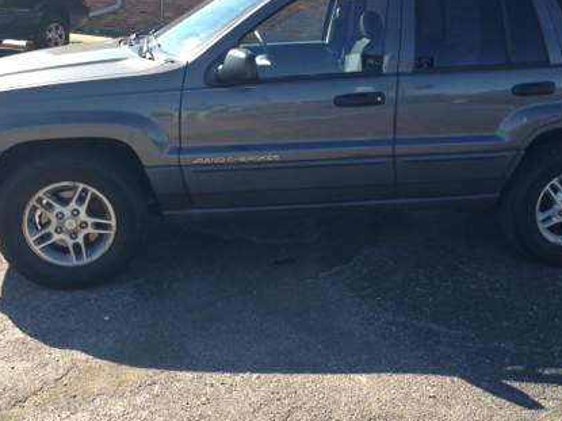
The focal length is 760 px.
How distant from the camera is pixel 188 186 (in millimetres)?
4400

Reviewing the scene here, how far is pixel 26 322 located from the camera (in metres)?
4.14

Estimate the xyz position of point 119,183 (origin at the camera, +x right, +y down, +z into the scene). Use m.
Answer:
(-0.91, -0.16, 4.33)

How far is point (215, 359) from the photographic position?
3770mm

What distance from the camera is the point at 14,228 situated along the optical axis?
14.3 ft

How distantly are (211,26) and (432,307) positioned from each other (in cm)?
214

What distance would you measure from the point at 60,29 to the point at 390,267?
37.2ft

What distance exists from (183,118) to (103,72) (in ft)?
1.80

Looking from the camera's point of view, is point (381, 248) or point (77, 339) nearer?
point (77, 339)

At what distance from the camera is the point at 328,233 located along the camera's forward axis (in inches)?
212

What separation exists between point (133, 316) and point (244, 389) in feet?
3.20

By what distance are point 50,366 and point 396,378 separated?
165cm

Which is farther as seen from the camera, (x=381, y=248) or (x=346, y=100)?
(x=381, y=248)

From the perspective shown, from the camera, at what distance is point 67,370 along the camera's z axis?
3.69m

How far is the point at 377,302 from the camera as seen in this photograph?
4.33m

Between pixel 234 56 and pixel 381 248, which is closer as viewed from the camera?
pixel 234 56

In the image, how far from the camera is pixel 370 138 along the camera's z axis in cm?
443

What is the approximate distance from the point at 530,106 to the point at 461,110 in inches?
17.6

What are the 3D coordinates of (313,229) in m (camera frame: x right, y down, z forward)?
(0.24, 0.14, 5.47)

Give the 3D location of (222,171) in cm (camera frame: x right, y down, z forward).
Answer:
(-33, -23, 437)

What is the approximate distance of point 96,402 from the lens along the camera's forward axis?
343cm
